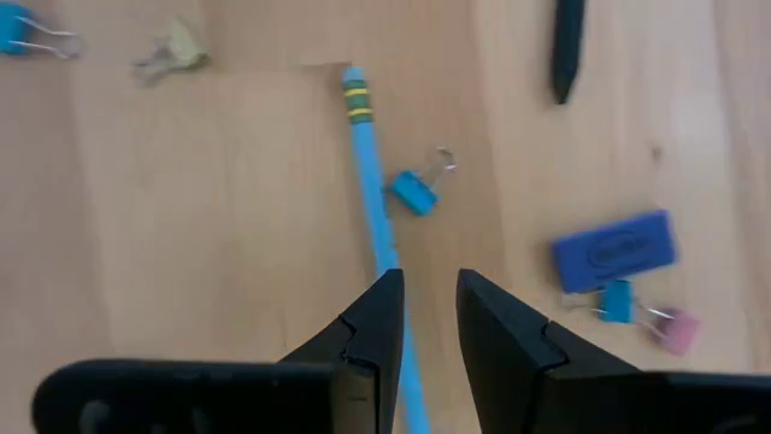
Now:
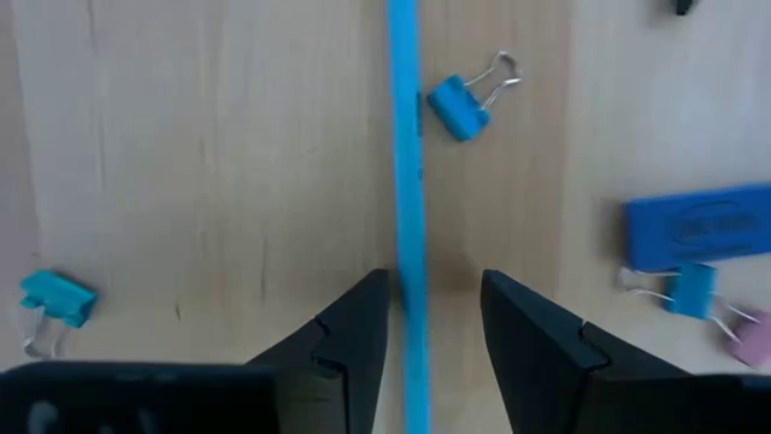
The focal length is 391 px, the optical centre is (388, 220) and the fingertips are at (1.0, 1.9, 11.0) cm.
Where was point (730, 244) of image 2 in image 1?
[636, 262]
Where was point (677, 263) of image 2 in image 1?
[601, 282]
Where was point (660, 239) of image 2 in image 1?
[583, 265]
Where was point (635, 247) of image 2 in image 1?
[565, 275]
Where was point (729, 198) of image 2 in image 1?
[627, 228]
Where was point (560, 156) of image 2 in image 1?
[496, 215]
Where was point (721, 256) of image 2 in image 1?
[631, 272]
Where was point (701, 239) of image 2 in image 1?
[613, 261]
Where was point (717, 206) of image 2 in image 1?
[619, 236]
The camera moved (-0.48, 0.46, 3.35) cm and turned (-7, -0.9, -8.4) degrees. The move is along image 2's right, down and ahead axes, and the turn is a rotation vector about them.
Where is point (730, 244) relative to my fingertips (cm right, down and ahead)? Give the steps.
In image 1: (636, 262)
Lens distortion: small
With the camera's turn undone = (636, 262) rotated by (7, 0.9, 8.4) degrees = (636, 251)
Parallax in x = 636 - 730 = -94 px
Pixels from centre = 636 - 388 = 248 px
Depth = (focal length * move right - pixels from centre * move ahead) / parallax = (391 * (-0.48) - 248 * 3.35) / (-94) = (-187.68 - 830.8) / (-94) = -1018.48 / (-94) = 10.8 cm
Right of the camera ≈ 9.6 cm
Down from the camera ≈ 0.7 cm
From the fingertips = (right, down, depth) - fingertips = (9.6, 0.7, 10.8) - (1.0, 1.9, 11.0) = (8.6, -1.2, -0.2) cm
Would closing now pinch that exact spot? no
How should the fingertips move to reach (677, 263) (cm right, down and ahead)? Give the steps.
In image 1: (601, 282)
Lens distortion: small
With the camera's turn undone = (601, 282) rotated by (7, 0.9, 8.4) degrees = (598, 265)
Parallax in x = 598 - 677 = -79 px
Pixels from centre = 598 - 388 = 210 px
Depth = (focal length * move right - pixels from centre * move ahead) / parallax = (391 * (-0.48) - 210 * 3.35) / (-79) = (-187.68 - 703.5) / (-79) = -891.18 / (-79) = 11.3 cm
Right of the camera ≈ 8.5 cm
Down from the camera ≈ 1.3 cm
From the fingertips = (right, down, depth) - fingertips = (8.5, 1.3, 11.3) - (1.0, 1.9, 11.0) = (7.5, -0.6, 0.3) cm
Would closing now pinch that exact spot? no
